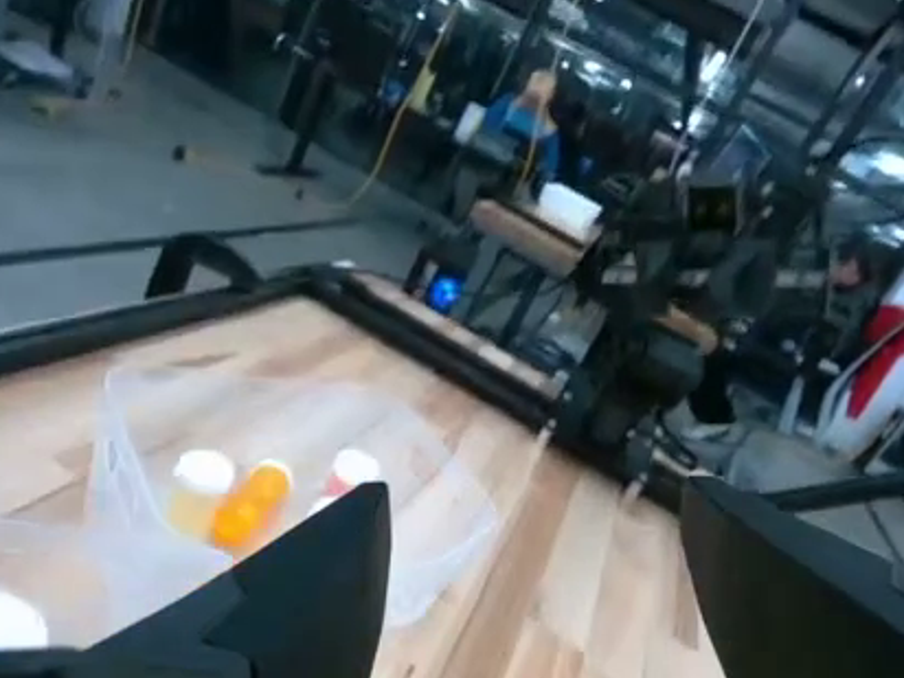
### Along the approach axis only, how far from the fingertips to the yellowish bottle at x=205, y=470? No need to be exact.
22 cm.

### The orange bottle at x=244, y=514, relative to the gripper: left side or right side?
Left.

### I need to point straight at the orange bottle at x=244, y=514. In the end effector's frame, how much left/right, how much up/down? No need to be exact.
Left: 14 cm and down: 15 cm.

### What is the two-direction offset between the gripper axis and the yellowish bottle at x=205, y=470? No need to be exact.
Left: 14 cm and down: 10 cm.

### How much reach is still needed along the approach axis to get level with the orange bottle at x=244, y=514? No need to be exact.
26 cm.

